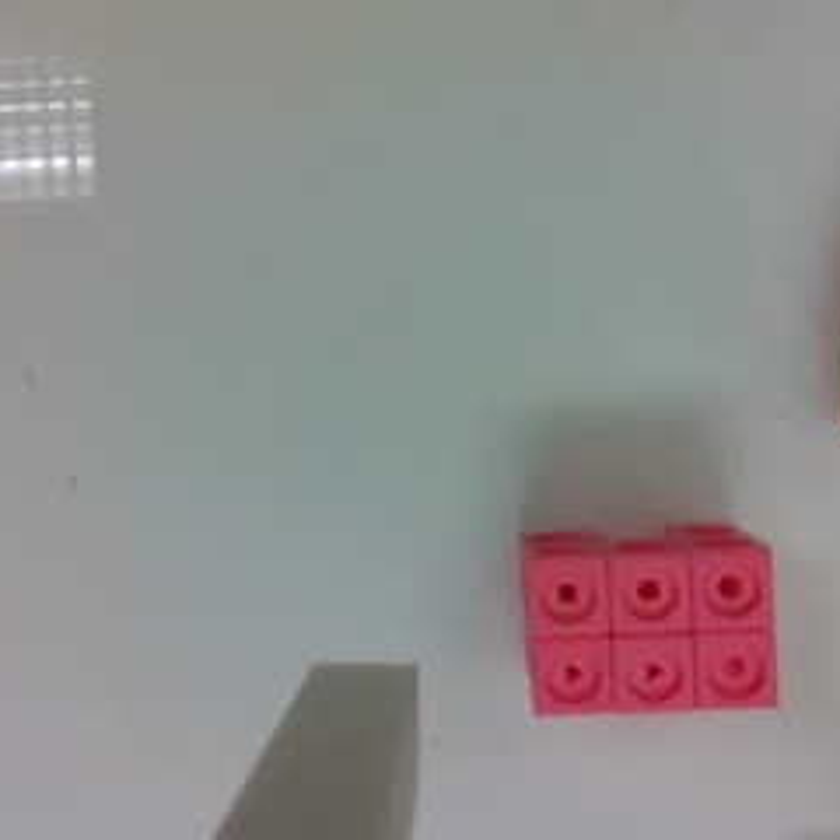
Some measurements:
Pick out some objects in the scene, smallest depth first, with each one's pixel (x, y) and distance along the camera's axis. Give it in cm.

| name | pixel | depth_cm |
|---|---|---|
| pink linking cube block | [733, 568] | 25.8 |
| pink linking cube block | [565, 579] | 25.9 |
| pink linking cube block | [649, 579] | 26.0 |
| pink linking cube block | [652, 673] | 26.1 |
| pink linking cube block | [572, 677] | 26.1 |
| pink linking cube block | [736, 670] | 26.3 |

